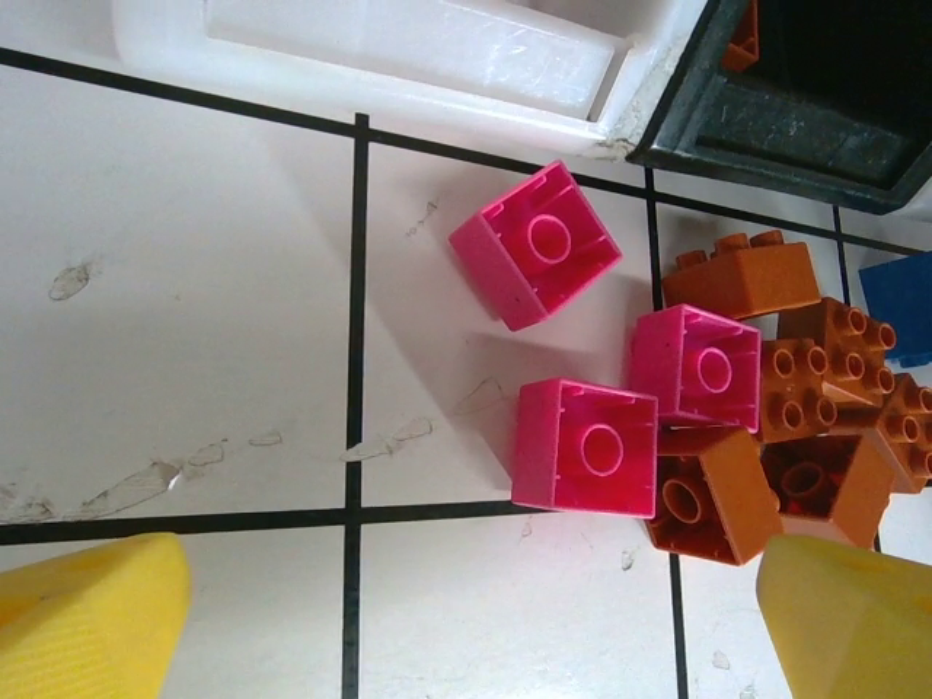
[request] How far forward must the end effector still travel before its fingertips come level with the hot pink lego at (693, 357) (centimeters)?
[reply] 7.8 centimetres
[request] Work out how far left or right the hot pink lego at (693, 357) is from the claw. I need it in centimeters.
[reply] Right by 6.4 centimetres
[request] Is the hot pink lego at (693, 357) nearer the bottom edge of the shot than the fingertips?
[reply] No
